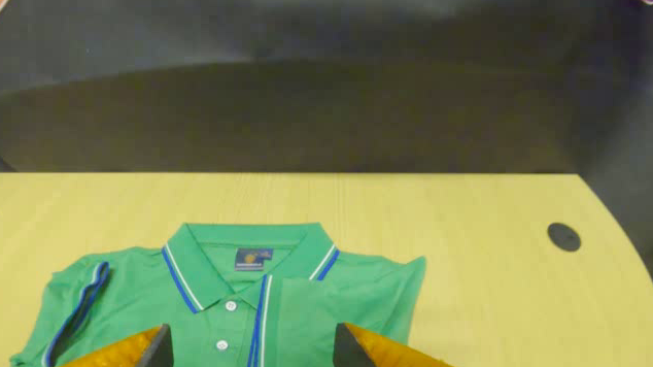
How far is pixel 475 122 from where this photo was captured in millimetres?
373

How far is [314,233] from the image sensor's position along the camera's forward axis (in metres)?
0.339

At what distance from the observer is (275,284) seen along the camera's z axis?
27.6 cm

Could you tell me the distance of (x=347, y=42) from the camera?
0.972ft

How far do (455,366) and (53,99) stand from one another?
0.574 metres

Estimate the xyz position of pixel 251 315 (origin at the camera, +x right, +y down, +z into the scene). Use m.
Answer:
(-0.058, 0.126, 0.250)

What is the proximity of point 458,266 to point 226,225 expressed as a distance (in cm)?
25.5

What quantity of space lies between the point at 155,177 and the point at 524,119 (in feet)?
1.693

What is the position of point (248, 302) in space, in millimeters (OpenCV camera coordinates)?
(-62, 116, 258)

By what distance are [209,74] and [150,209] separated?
20.2 cm

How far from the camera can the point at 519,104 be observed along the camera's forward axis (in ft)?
1.136

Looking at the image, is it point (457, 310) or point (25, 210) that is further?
point (25, 210)

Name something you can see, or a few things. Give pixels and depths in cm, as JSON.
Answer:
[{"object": "wooden table", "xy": [497, 294], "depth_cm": 28.0}, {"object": "black cloth wall", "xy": [251, 97], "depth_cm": 34.3}]

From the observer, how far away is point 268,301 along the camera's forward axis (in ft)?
0.852

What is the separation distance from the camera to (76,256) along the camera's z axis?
0.282m

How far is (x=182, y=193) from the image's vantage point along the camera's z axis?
398 mm

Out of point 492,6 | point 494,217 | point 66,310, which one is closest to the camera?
point 66,310

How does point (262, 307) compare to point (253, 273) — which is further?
point (253, 273)
